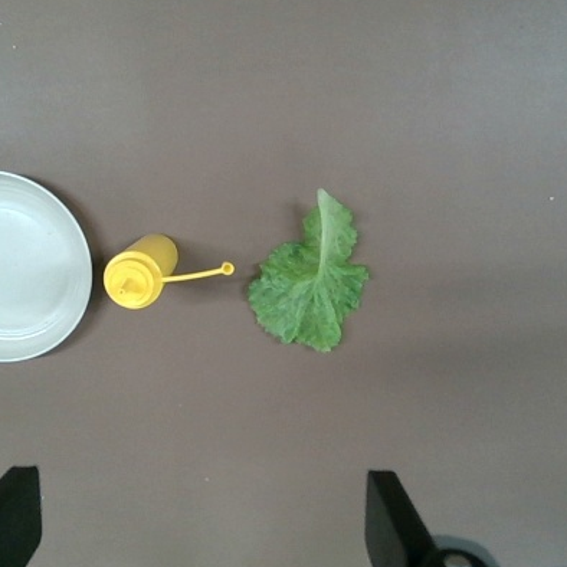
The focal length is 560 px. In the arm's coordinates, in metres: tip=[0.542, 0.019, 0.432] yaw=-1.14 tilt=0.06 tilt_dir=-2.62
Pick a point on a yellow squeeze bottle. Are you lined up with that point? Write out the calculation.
Yellow squeeze bottle: at (137, 274)
Spot straight below the gripper: (228, 264)
Offset right in the image: about -0.069 m
Offset up in the image: about 0.016 m
Image right, in the arm's axes = (cos(yaw), sin(yaw)) = (cos(-1.14), sin(-1.14)) = (0.418, -0.909)
Image up, in the arm's axes = (-sin(yaw), cos(yaw)) = (0.909, 0.418)
Move = offset right * image right + offset up * image up = -0.069 * (0.418, -0.909) + 0.016 * (0.909, 0.418) = (-0.014, 0.069) m
Target = tip + move = (0.542, 0.019) + (-0.014, 0.069) = (0.528, 0.088) m
Length of the move = sqrt((-0.014)^2 + 0.069^2) = 0.070 m
Lined up (within 0.02 m)? 0.070 >= 0.02, so no
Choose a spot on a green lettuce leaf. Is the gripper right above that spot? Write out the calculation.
Green lettuce leaf: at (304, 292)
Spot straight below the gripper: (228, 264)
Offset right in the image: about 0.078 m
Offset up in the image: about -0.028 m
Image right, in the arm's axes = (cos(yaw), sin(yaw)) = (cos(-1.14), sin(-1.14)) = (0.418, -0.909)
Image up, in the arm's axes = (-sin(yaw), cos(yaw)) = (0.909, 0.418)
Move = offset right * image right + offset up * image up = 0.078 * (0.418, -0.909) + (-0.028) * (0.909, 0.418) = (0.007, -0.083) m
Target = tip + move = (0.542, 0.019) + (0.007, -0.083) = (0.549, -0.064) m
Length of the move = sqrt(0.007^2 + (-0.083)^2) = 0.083 m
Lined up (within 0.02 m)? 0.083 >= 0.02, so no
